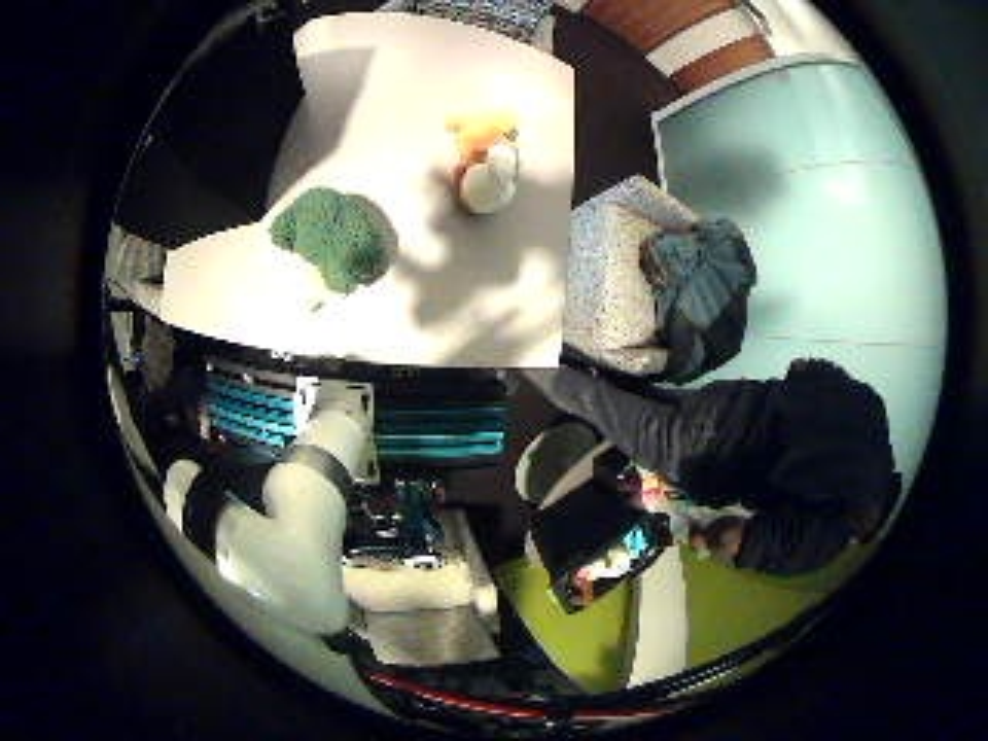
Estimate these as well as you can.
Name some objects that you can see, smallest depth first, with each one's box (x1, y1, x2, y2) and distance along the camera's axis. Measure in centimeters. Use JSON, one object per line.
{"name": "green broccoli toy", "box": [272, 188, 389, 293], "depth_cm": 20.0}
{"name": "orange and white toy", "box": [448, 111, 519, 213], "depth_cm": 26.8}
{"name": "grey speckled armchair", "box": [562, 176, 698, 377], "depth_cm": 89.8}
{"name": "dark blue fabric bag", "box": [642, 219, 756, 383], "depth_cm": 95.2}

